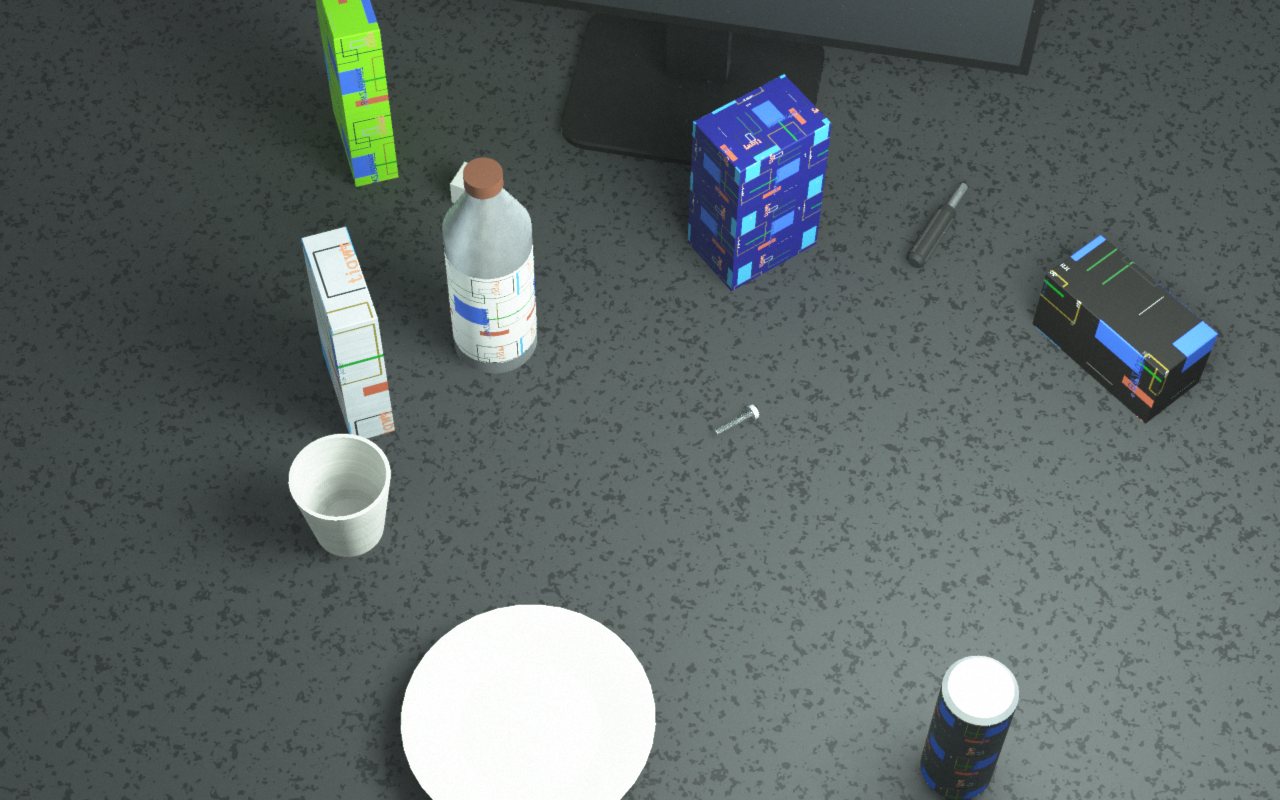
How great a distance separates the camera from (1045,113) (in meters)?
1.967

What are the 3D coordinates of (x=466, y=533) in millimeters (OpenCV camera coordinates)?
(-136, 105, 1719)

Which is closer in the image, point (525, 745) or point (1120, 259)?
point (525, 745)

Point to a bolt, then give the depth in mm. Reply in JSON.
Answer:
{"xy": [739, 419], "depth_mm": 1771}

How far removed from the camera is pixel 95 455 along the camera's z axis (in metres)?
1.755

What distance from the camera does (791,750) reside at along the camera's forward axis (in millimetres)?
1619

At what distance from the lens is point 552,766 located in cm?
160.5

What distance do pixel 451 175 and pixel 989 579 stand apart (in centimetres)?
59.4

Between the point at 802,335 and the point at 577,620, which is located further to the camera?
the point at 802,335

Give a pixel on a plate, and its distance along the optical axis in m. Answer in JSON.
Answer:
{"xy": [528, 710], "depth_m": 1.630}

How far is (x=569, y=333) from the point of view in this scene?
71.91 inches

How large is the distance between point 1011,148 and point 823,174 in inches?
9.11

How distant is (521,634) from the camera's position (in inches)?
65.13

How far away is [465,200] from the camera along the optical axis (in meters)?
1.662

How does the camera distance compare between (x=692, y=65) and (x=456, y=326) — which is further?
(x=692, y=65)

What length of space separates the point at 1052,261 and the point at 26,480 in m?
0.872

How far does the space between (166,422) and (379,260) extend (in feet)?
0.760

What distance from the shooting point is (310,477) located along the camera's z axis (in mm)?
1689

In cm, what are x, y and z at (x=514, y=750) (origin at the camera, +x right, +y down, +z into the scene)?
(-9.3, 25.8, 161.2)
